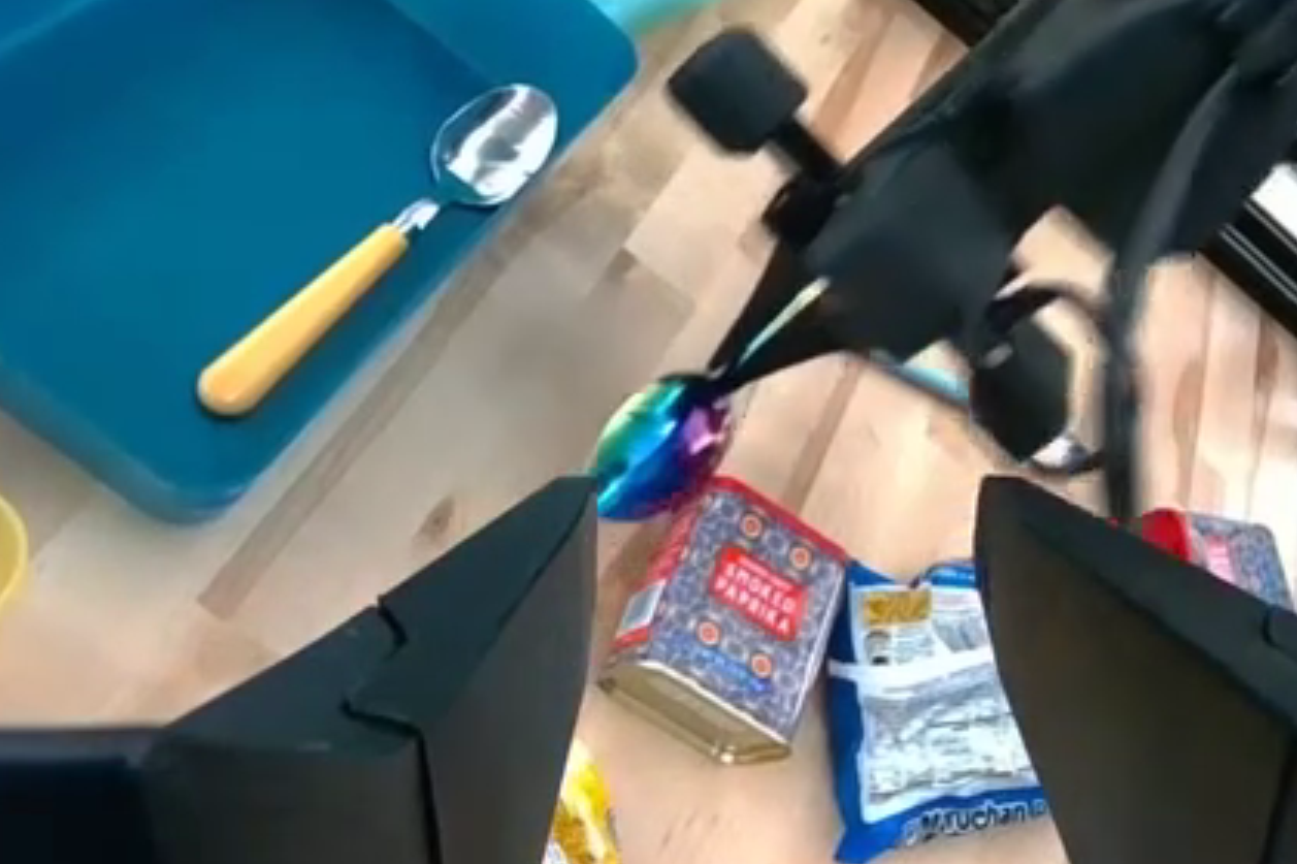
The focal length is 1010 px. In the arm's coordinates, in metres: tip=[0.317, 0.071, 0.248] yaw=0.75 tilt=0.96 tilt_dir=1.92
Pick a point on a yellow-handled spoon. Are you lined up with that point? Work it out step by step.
Yellow-handled spoon: pixel (376, 255)
Where the gripper would land if lowered straight down: (341, 762)
Error right in the picture ~ -0.018 m, after correcting for the viewing angle (in raw pixels, the point is right of the landing spot)
Error up in the picture ~ 0.176 m
Picture right, in the arm's axes = (cos(yaw), sin(yaw)) = (cos(0.75), sin(0.75)) = (0.732, 0.682)
Picture up, in the arm's axes = (-sin(yaw), cos(yaw)) = (-0.682, 0.732)
Move = error right * picture right + error up * picture up = -0.018 * (0.732, 0.682) + 0.176 * (-0.682, 0.732) = (-0.133, 0.117) m
New position = tip + move = (0.317, 0.071) + (-0.133, 0.117) = (0.184, 0.188) m
Distance to move = sqrt((-0.133)**2 + 0.117**2) = 0.177 m
Lined up (within 0.02 m)? 0.177 >= 0.02, so no
